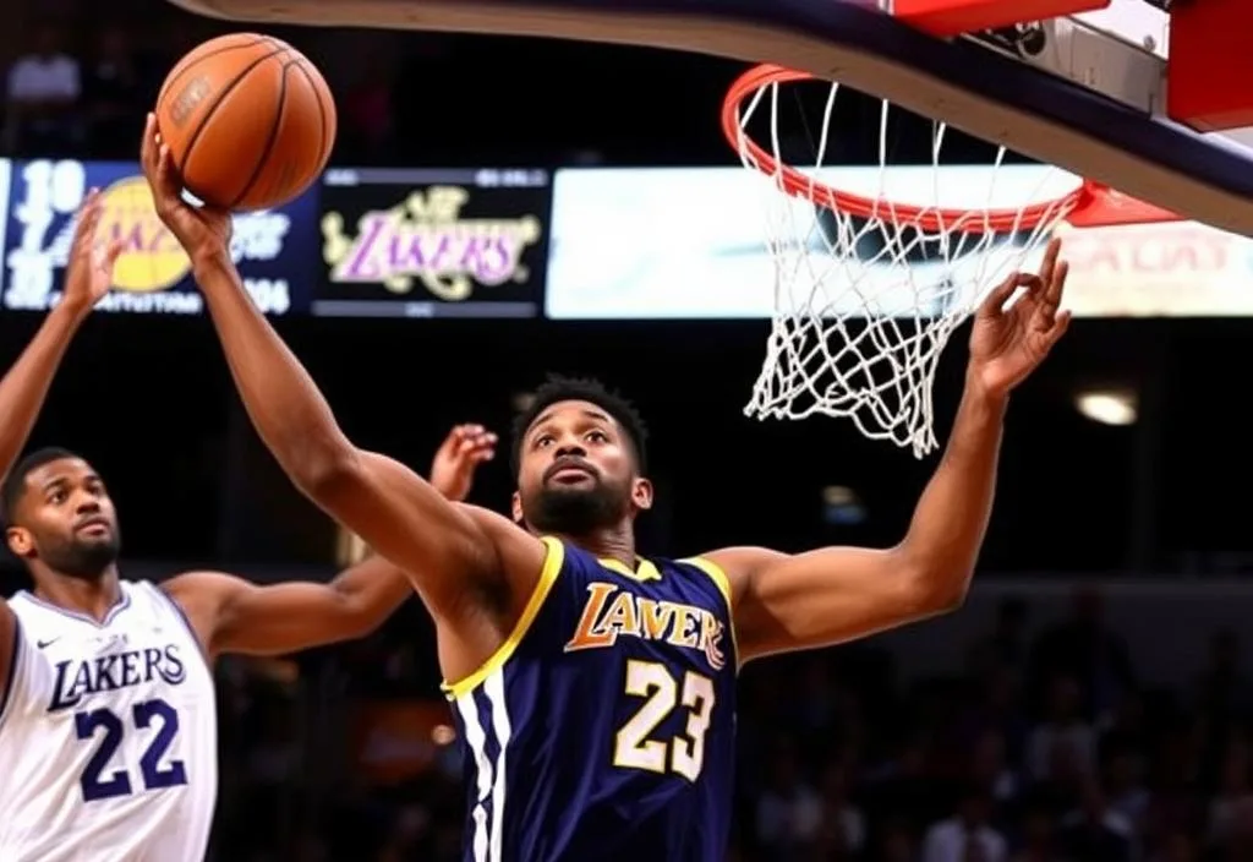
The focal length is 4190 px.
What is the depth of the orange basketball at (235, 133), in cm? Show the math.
Endpoints: (156, 120), (337, 120)
Physical size: about 26.0 cm
Apparent size = 337 - 156 = 181 px
Distance = focal length * physical size / apparent size = 4190 * 26.0 / 181 = 601.9 cm
